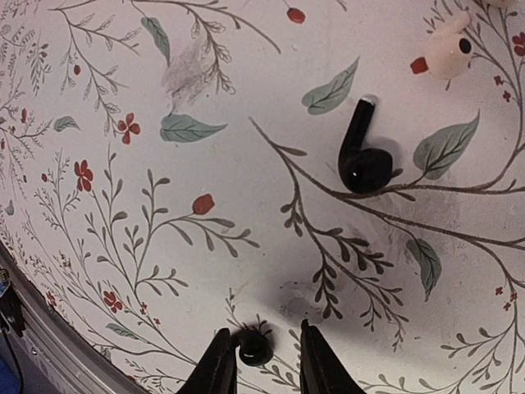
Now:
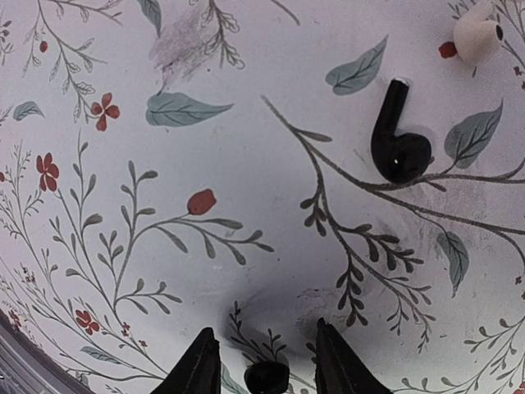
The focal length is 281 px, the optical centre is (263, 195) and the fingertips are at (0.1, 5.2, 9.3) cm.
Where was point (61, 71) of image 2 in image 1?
[93, 92]
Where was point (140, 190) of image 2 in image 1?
[156, 193]
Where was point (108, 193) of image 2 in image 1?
[132, 194]
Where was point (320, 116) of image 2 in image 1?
[297, 133]
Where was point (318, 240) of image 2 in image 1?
[296, 240]
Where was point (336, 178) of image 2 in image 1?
[310, 187]
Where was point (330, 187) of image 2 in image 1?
[306, 195]
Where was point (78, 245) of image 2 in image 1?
[107, 236]
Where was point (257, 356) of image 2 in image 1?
[248, 337]
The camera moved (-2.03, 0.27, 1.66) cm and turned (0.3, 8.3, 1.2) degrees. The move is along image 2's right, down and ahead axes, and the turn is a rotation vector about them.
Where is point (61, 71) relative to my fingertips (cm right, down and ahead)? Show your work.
Same point in image 1: (93, 92)
Lens distortion: too large to triangulate
Depth by eye ≈ 9.6 cm
Right of the camera ≈ -9.1 cm
Down from the camera ≈ -5.6 cm
From the fingertips = (right, down, depth) - fingertips = (-9.1, -5.6, 9.6) - (0.1, 5.2, 9.3) = (-9.2, -10.8, 0.3) cm
Between the fingers? no
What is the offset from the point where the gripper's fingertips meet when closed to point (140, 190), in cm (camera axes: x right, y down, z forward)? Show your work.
Same point in image 1: (156, 193)
Lens distortion: small
Corrected for the turn = (156, 193) rotated by (-0.3, -8.3, -1.2) degrees = (106, 197)
Disparity in x = 106 - 140 = -34 px
Pixels from centre = 106 - 263 = -157 px
Depth = (focal length × move right - pixels from centre × move ahead) / disparity = (281 × (-2.03) - (-157) × 1.66) / (-34) = (-570.43 - (-260.62)) / (-34) = -309.81 / (-34) = 9.1 cm
Right of the camera ≈ -4.3 cm
Down from the camera ≈ -0.2 cm
From the fingertips = (right, down, depth) - fingertips = (-4.3, -0.2, 9.1) - (0.1, 5.2, 9.3) = (-4.4, -5.4, -0.2) cm
Between the fingers? no
